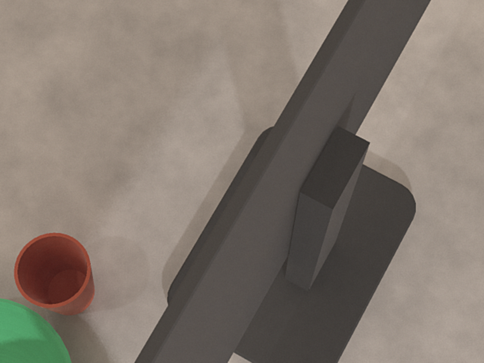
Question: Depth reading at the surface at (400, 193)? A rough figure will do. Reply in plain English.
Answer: Depth: 94 centimetres.

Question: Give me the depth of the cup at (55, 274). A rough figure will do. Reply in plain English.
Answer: Maybe 92 centimetres.

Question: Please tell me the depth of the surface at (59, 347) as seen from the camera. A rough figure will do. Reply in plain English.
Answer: Around 86 centimetres.

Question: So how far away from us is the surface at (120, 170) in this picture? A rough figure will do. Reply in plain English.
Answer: I'd estimate 96 centimetres.

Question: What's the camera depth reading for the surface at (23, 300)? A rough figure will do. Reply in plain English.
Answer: It's roughly 92 centimetres from the lens.

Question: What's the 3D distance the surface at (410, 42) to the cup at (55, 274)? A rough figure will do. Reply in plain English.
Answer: Just about 42 centimetres.

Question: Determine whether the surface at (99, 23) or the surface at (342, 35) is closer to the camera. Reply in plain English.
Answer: The nearer one is the surface at (342, 35).

